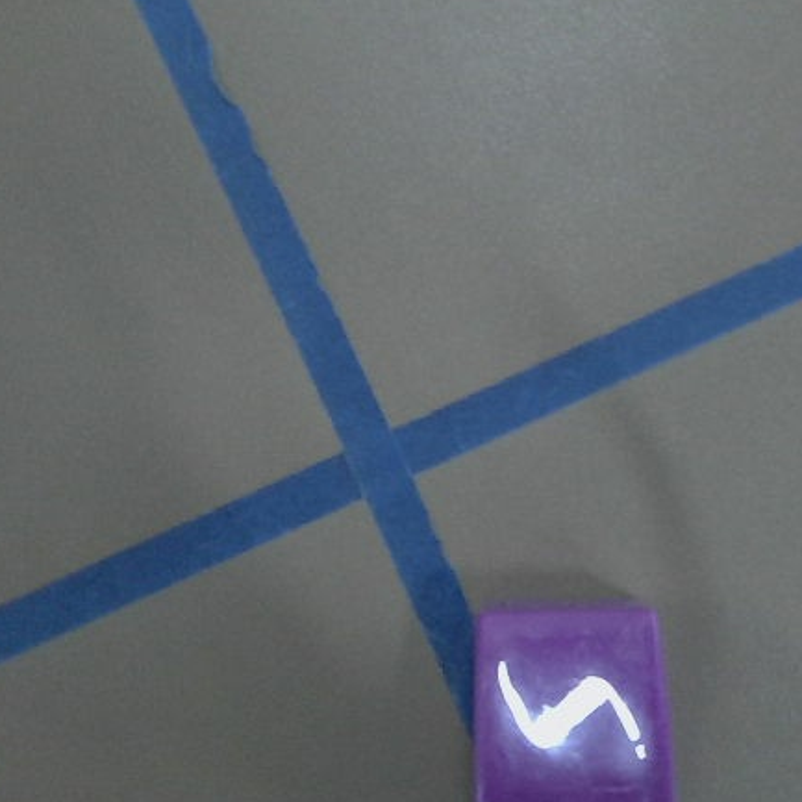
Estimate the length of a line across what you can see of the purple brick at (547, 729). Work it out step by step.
True span ~ 3.2 cm
Opposite edges: (474, 731), (667, 728)
Span in pixels = sqrt((667 - 474)**2 + (731 - 728)**2) = 193 px
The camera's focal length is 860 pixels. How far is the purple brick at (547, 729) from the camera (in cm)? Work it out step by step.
Distance from the camera = focal length * true span / span in pixels = 860 * 3.2 / 193 = 14.3 cm
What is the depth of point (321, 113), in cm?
17.5
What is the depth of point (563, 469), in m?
0.168
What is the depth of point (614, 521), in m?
0.167
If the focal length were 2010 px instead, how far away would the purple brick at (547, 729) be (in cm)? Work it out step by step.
Distance from the camera = focal length * true span / span in pixels = 2010 * 3.2 / 193 = 33.3 cm
